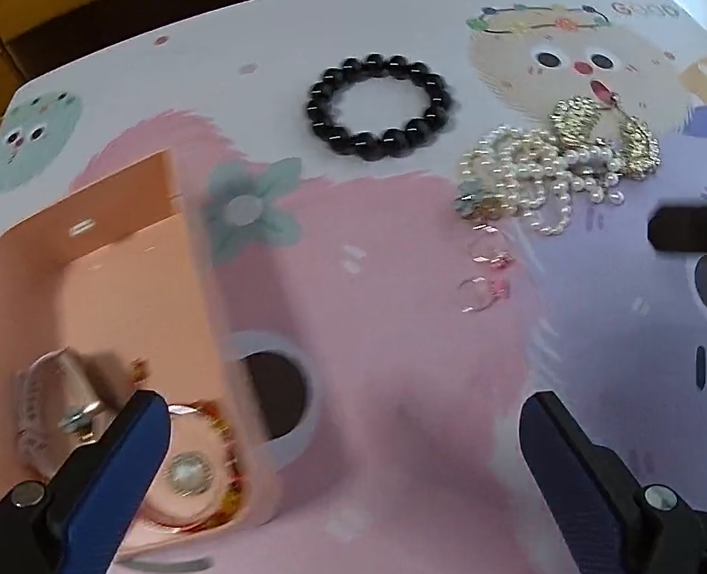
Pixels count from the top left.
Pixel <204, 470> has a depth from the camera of nineteen centimetres.
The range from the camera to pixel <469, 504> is eighteen centimetres.
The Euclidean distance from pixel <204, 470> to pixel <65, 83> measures thirty-seven centimetres.
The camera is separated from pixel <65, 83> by thirty-five centimetres.
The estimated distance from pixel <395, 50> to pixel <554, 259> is nineteen centimetres.
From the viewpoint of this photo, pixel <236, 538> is eighteen centimetres away.
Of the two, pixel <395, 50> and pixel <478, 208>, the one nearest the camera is pixel <478, 208>.
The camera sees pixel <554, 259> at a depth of twenty-three centimetres.
